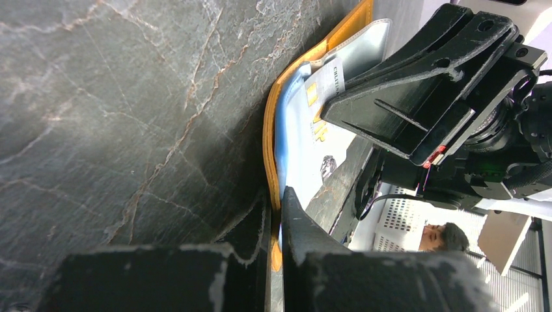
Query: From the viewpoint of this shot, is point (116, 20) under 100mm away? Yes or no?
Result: Yes
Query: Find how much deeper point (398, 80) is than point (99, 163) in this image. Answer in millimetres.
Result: Approx. 99mm
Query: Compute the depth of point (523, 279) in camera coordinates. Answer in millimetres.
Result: Approx. 2944mm
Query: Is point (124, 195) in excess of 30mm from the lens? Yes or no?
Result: Yes
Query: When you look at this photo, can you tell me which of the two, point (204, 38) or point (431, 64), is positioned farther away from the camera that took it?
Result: Point (431, 64)
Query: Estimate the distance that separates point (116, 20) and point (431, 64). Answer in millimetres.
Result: Approx. 171mm
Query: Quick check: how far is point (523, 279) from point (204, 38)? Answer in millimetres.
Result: Approx. 4078mm
